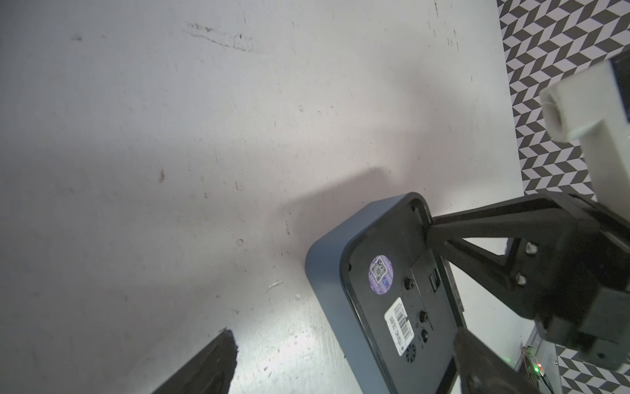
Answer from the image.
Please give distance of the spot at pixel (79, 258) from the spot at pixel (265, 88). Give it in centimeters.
~13 cm
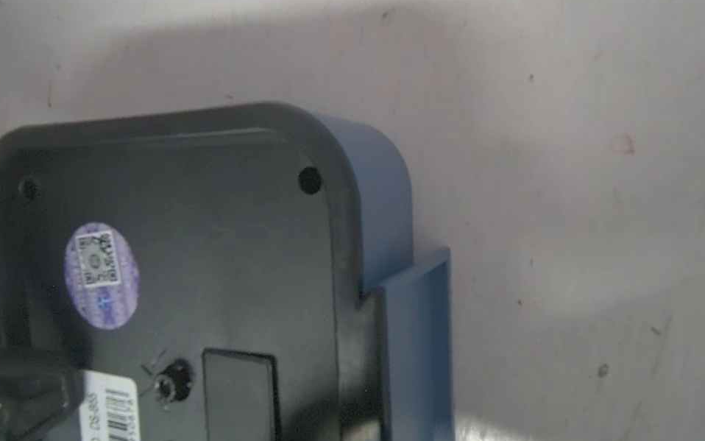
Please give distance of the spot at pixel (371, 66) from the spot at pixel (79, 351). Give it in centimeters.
~10 cm
